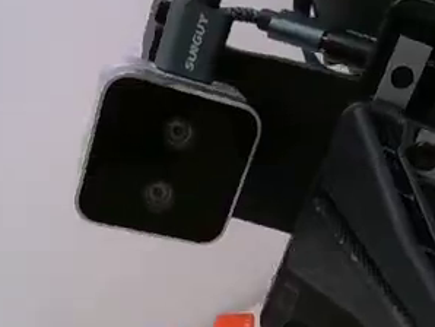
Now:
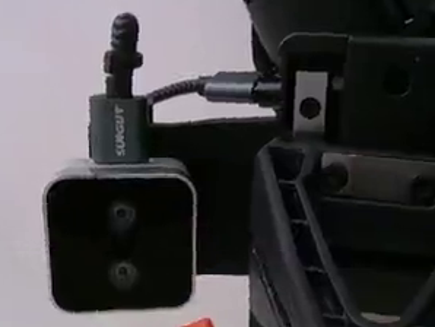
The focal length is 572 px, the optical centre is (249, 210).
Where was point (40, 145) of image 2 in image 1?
out of view
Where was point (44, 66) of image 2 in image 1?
out of view
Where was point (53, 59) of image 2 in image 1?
out of view
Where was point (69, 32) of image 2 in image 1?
out of view
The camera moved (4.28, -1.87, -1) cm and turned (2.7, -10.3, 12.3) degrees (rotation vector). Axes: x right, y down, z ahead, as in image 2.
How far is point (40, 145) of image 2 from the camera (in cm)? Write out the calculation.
Same point in image 1: out of view, so can't triangulate
Estimated depth ≈ 84.5 cm
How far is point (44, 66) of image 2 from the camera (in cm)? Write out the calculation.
Same point in image 1: out of view, so can't triangulate
Estimated depth ≈ 81.9 cm
